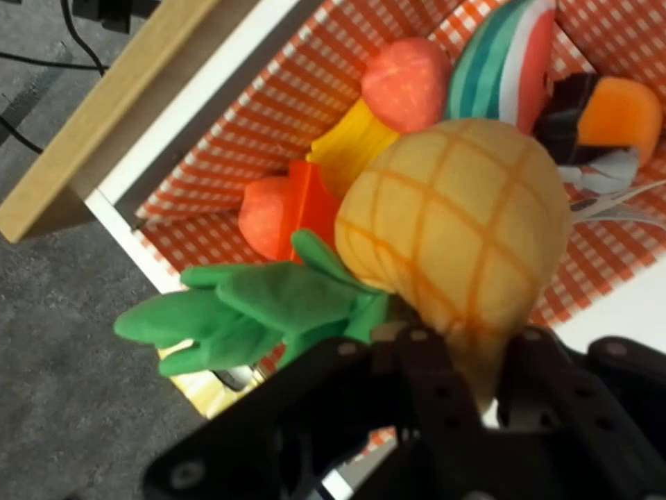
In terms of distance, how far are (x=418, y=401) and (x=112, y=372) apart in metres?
1.461

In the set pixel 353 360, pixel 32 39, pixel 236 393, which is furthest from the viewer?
pixel 32 39

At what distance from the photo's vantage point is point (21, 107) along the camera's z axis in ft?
4.117

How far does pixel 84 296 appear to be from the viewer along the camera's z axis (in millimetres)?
1334

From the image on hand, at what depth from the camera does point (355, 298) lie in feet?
0.527

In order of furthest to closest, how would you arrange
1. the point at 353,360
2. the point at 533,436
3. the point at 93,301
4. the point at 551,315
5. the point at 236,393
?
1. the point at 93,301
2. the point at 236,393
3. the point at 551,315
4. the point at 353,360
5. the point at 533,436

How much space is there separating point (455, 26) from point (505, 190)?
0.667 feet

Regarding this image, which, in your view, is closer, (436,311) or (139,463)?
(436,311)

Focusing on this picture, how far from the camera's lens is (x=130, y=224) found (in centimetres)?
28.3

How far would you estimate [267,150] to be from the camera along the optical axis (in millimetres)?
291

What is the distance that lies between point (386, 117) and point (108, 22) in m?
0.253

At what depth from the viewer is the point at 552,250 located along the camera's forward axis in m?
0.129

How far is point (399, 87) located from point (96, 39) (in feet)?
3.617

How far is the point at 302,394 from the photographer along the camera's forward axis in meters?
0.104

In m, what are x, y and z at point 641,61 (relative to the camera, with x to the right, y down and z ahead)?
(0.148, -0.090, 0.241)

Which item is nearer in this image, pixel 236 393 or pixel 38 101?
pixel 236 393

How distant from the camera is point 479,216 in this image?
0.127 metres

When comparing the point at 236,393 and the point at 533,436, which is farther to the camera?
the point at 236,393

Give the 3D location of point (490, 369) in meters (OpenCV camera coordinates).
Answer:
(0.040, 0.030, 0.129)

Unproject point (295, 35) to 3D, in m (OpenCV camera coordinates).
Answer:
(-0.017, -0.098, 0.232)

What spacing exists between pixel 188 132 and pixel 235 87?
3.5cm

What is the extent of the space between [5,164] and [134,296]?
455 millimetres

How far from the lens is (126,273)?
127.3cm
